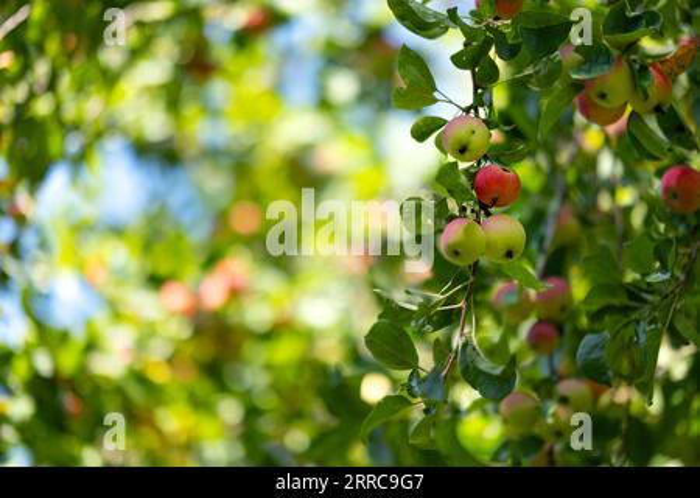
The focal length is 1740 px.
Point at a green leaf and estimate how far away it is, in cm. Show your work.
Position in the image: (647, 355)
Endpoints: (647, 402), (649, 324)
Span in the image = √((649 − 647)² + (402 − 324)²) = 78 px
Real span ≈ 8.0 cm
Depth = focal length × real span ÷ span in the image = 1740 × 8.0 ÷ 78 = 178.5 cm
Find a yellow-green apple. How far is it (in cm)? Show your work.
Position in the image: (654, 92)
Endpoints: (638, 111), (666, 77)
Span in the image = √((666 − 638)² + (111 − 77)²) = 44 px
Real span ≈ 4.7 cm
Depth = focal length × real span ÷ span in the image = 1740 × 4.7 ÷ 44 = 185.9 cm
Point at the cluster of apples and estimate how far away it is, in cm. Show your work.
Position in the image: (489, 195)
Endpoints: (470, 115), (490, 259)
Span in the image = √((490 − 470)² + (259 − 115)²) = 145 px
Real span ≈ 14.1 cm
Depth = focal length × real span ÷ span in the image = 1740 × 14.1 ÷ 145 = 169.2 cm
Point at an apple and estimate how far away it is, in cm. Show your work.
Position in the image: (612, 86)
Endpoints: (593, 101), (629, 70)
Span in the image = √((629 − 593)² + (101 − 70)²) = 48 px
Real span ≈ 4.9 cm
Depth = focal length × real span ÷ span in the image = 1740 × 4.9 ÷ 48 = 177.6 cm
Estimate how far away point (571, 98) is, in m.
1.843
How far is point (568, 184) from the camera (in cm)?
232.6
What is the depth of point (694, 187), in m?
1.928
